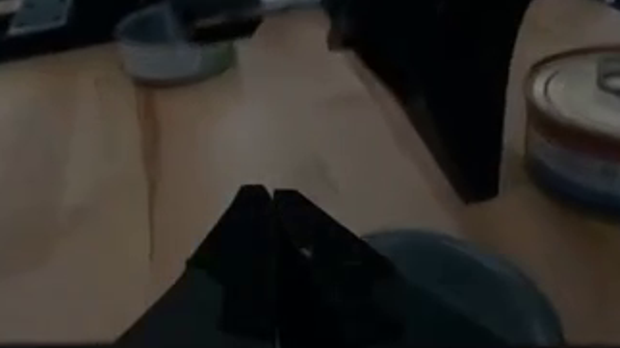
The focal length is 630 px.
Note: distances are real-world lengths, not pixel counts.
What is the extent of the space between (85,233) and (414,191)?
0.514 feet

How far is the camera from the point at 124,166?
1.108ft

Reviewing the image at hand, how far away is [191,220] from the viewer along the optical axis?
0.296 metres

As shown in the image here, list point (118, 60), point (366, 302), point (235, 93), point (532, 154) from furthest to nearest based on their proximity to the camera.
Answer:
point (118, 60), point (235, 93), point (532, 154), point (366, 302)

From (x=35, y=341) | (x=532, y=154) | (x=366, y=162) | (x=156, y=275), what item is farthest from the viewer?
(x=366, y=162)

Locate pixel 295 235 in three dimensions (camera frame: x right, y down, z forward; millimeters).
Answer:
(-2, 8, 87)

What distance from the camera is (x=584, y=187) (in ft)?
0.889

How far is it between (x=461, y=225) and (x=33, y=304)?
0.184 meters

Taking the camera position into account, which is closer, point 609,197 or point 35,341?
point 35,341

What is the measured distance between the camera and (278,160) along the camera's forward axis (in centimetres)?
33.1

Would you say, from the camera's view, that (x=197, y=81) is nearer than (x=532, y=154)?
No

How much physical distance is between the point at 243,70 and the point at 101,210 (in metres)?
0.159

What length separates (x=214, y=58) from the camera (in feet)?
1.352

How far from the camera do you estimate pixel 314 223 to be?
9.2 cm

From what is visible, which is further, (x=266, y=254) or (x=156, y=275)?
(x=156, y=275)

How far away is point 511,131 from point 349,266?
10.98 inches

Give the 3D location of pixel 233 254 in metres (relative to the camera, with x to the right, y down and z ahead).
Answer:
(-0.010, 0.010, 0.079)

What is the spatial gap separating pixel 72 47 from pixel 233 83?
0.168m

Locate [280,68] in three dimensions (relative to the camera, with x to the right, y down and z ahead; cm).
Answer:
(-2.1, -7.2, 42.1)

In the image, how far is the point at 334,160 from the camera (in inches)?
12.87

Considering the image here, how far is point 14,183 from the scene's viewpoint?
331mm

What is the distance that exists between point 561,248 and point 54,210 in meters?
0.233

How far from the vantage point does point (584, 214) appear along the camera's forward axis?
281 mm
